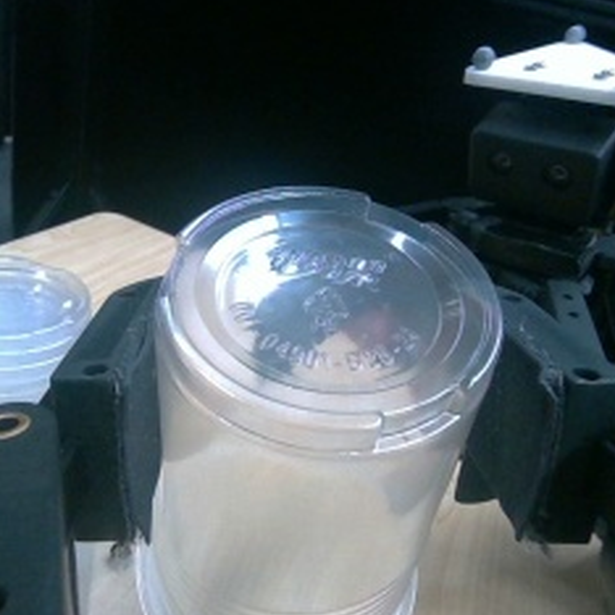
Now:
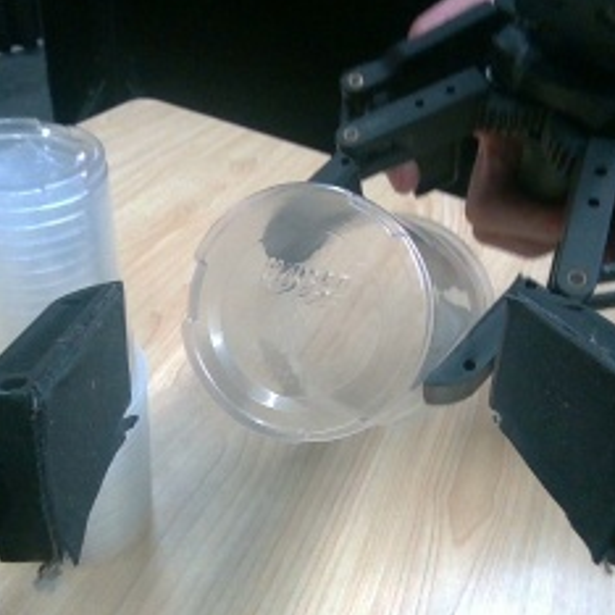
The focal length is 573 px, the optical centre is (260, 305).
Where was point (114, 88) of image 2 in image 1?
[76, 191]
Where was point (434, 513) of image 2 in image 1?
out of view
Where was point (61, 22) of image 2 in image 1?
[33, 127]
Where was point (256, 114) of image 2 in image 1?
hidden
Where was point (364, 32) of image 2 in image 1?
[318, 169]
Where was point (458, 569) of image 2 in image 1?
out of view
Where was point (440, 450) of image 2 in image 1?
hidden
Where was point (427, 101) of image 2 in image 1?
hidden
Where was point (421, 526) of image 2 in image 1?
out of view
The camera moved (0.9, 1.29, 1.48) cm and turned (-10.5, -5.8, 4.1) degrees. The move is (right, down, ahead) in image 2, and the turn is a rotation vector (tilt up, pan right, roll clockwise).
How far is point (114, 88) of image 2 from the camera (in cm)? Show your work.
Same point in image 1: (76, 191)
Lens distortion: small
Without the rotation = (76, 191) rotated by (10.5, 5.8, -4.1) degrees = (119, 93)
Disparity in x = 119 − 114 = 5 px, too small to triangulate
Estimated depth ≈ 148.3 cm
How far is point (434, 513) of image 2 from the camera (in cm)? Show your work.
Same point in image 1: out of view, so can't triangulate
Estimated depth ≈ 29.7 cm
